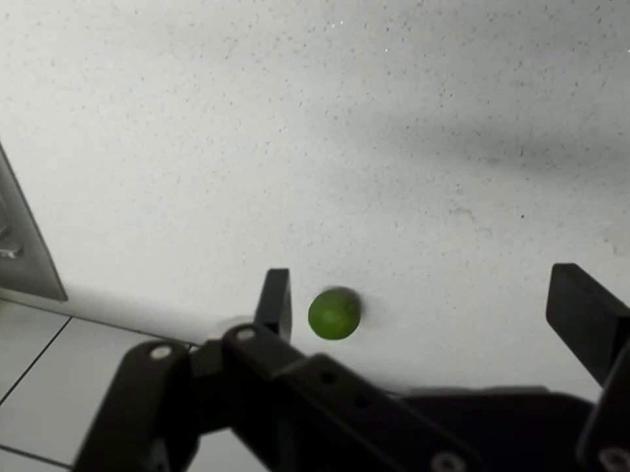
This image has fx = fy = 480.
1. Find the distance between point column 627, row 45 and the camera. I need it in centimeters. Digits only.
33.4
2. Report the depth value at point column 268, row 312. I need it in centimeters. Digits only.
12.7
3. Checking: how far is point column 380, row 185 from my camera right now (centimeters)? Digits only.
46.4
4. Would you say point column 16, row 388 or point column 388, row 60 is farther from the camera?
point column 16, row 388
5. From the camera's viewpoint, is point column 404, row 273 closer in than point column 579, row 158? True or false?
false
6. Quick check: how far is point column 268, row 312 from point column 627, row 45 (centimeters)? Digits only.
35.0
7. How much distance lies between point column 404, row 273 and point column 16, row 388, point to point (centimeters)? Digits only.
55.3
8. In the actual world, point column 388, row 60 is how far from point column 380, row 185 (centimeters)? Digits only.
12.2
